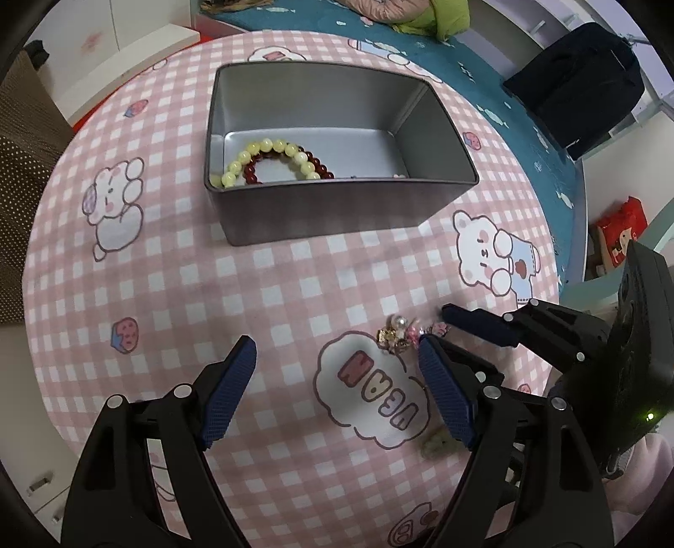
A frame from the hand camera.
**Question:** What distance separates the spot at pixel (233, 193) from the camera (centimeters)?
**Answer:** roughly 9.3 centimeters

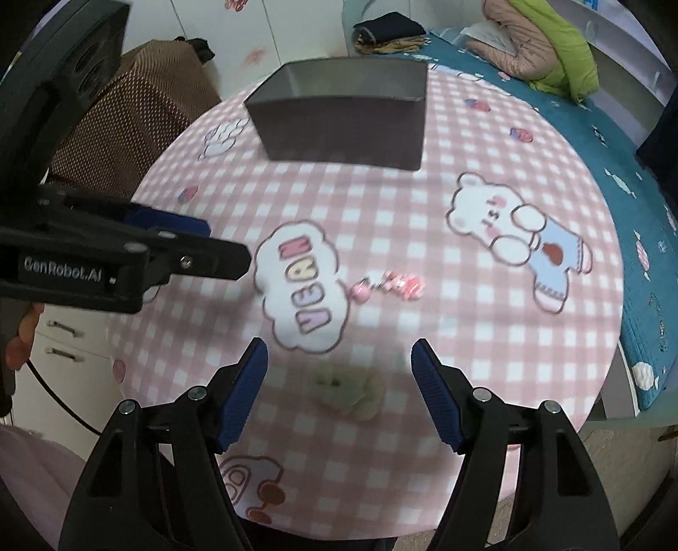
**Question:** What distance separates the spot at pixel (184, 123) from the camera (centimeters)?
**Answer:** roughly 50.8 centimeters

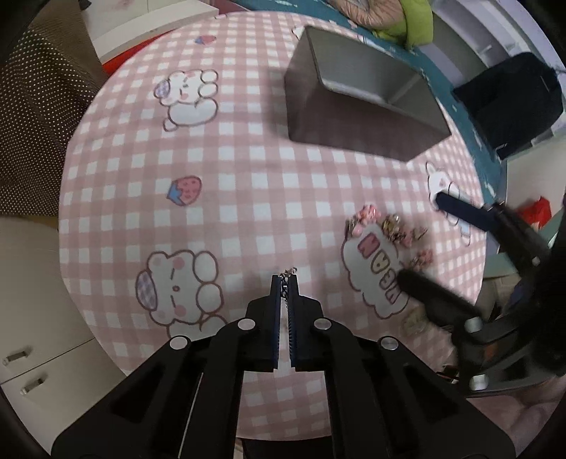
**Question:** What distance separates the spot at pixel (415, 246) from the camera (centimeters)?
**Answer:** roughly 18.9 centimeters

